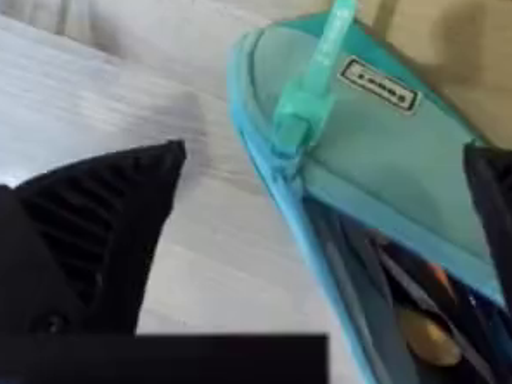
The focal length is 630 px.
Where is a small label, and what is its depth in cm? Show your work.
Location: (362, 75)
Endpoints: (345, 66), (415, 103)
Size in pixels = sqrt((415 - 345)^2 + (103 - 66)^2) = 79 px
True size ≈ 3.3 cm
Distance = focal length * true size / size in pixels = 630 * 3.3 / 79 = 26.3 cm
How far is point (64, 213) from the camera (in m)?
0.164
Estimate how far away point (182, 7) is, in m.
0.317
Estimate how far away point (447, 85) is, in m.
0.294
